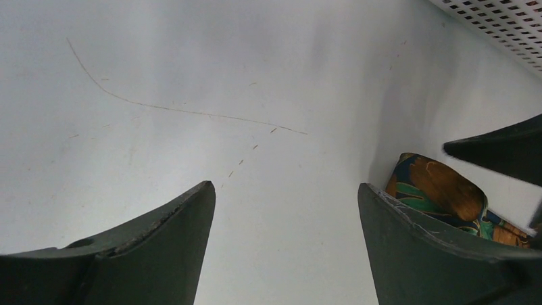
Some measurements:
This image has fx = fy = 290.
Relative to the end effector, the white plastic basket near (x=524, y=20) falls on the right.
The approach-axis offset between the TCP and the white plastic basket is 16.1 centimeters.
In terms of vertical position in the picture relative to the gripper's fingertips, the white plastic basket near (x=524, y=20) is further up.
